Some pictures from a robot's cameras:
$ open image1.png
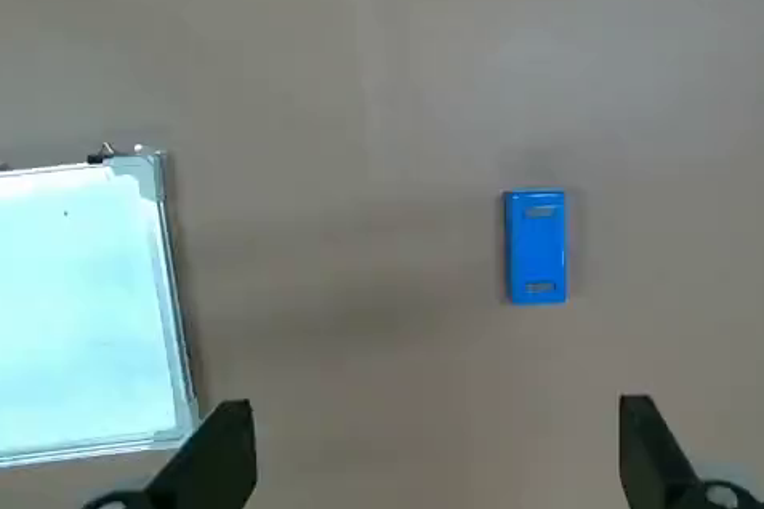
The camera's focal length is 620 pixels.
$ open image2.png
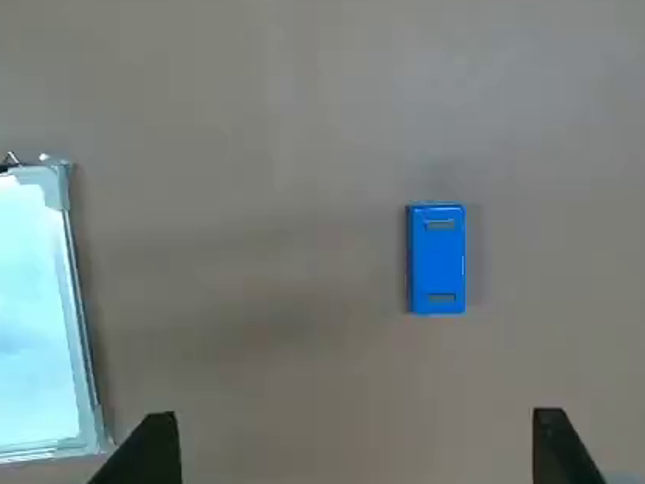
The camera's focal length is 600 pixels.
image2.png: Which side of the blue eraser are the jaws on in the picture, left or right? Left.
